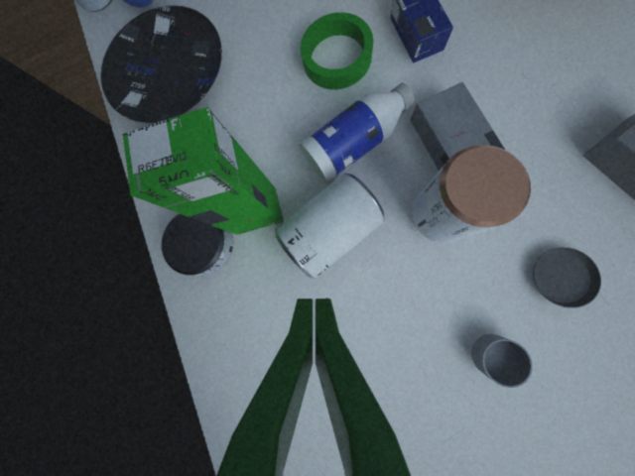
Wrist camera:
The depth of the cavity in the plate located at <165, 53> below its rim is 1 centimeter.
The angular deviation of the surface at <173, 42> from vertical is 90°.
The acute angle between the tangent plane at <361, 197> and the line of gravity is 81°.
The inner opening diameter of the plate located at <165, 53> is 19 centimeters.
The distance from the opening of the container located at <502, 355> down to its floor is 2 centimeters.
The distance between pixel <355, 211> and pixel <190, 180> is 16 centimeters.
